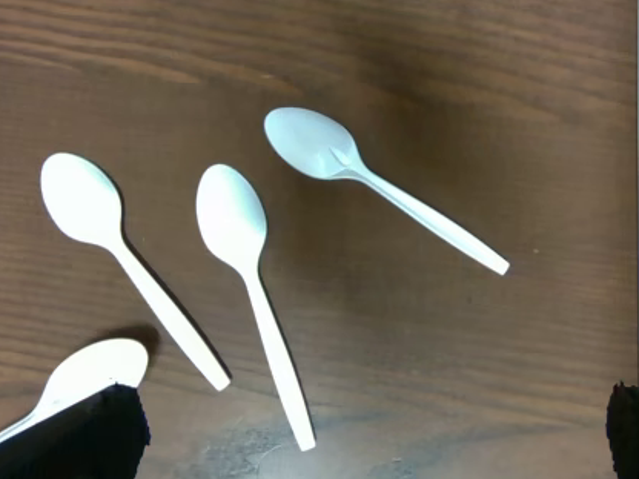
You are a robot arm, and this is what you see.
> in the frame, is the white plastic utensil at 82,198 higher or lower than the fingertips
Higher.
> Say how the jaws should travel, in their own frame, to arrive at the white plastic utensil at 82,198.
Left: 6.5 inches, down: 1.3 inches and forward: 7.6 inches.
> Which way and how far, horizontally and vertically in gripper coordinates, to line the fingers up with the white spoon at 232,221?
Left: 3.1 inches and down: 1.8 inches.
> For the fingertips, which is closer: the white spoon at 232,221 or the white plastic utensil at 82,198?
The white spoon.
